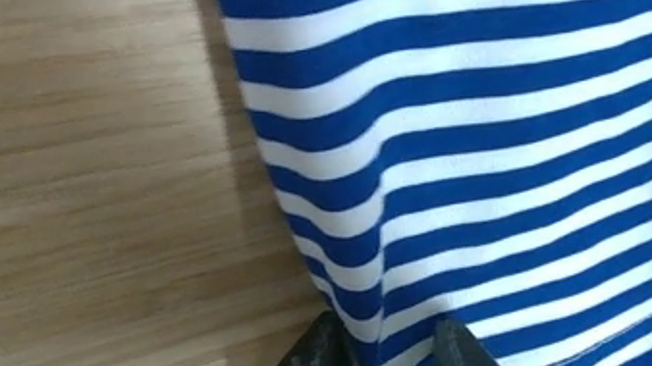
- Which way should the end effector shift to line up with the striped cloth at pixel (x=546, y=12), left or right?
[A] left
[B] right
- B
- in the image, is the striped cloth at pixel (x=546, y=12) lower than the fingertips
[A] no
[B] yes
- A
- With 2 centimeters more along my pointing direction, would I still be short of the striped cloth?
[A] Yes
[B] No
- A
